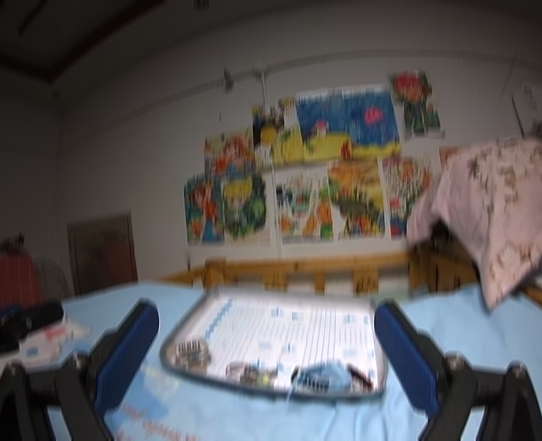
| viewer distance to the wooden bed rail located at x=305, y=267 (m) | 1.2 |
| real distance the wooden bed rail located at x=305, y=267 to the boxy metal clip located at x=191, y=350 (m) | 0.9 |
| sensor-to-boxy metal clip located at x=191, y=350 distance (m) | 0.4 |
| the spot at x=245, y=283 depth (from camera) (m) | 1.3 |
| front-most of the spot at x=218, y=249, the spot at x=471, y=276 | spot at x=471, y=276 |
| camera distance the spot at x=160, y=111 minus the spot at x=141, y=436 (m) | 1.3 |
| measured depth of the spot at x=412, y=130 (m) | 1.1 |
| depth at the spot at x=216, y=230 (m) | 1.4 |
